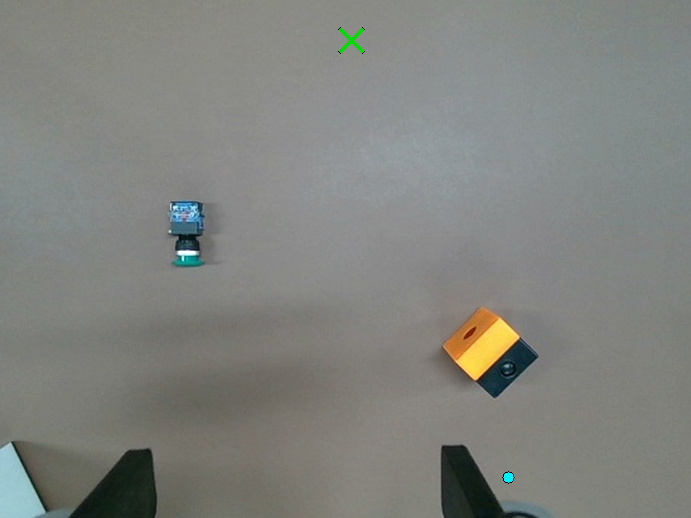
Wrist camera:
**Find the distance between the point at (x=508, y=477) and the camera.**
64.9 cm

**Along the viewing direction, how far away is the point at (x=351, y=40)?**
60.2 cm

